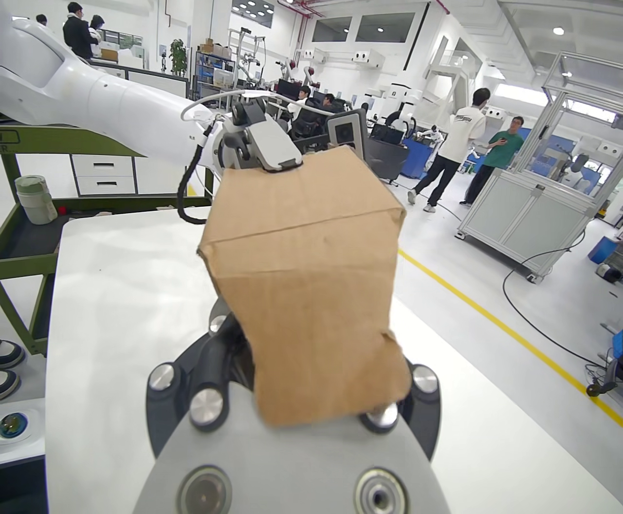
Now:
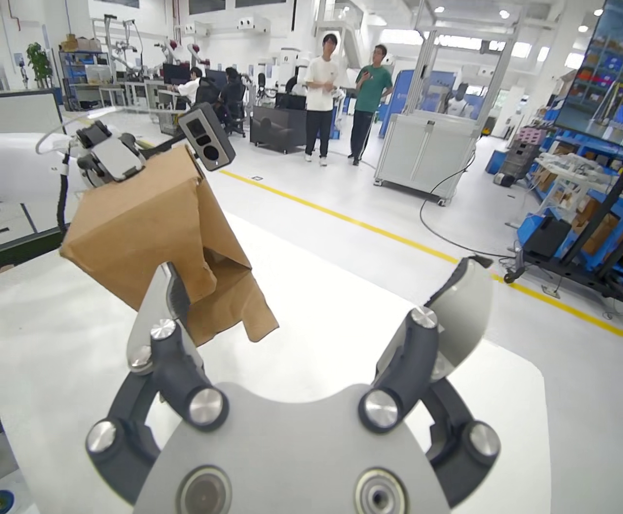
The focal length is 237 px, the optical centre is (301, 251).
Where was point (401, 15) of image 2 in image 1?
[523, 73]
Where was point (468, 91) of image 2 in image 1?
[586, 165]
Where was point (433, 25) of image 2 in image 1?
[563, 87]
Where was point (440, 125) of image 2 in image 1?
[550, 193]
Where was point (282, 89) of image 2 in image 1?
[382, 121]
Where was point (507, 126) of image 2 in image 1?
[620, 214]
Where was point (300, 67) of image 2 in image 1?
[405, 103]
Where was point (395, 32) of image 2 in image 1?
[513, 88]
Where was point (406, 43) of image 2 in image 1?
[523, 100]
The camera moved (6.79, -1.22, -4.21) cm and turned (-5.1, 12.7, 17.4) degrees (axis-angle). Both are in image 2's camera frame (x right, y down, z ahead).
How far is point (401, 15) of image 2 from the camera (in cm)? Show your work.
Same point in image 1: (523, 73)
Lens distortion: too large to triangulate
Depth by eye ≈ 483.5 cm
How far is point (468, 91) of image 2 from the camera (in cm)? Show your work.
Same point in image 1: (586, 165)
Lens distortion: too large to triangulate
Depth by eye ≈ 297.6 cm
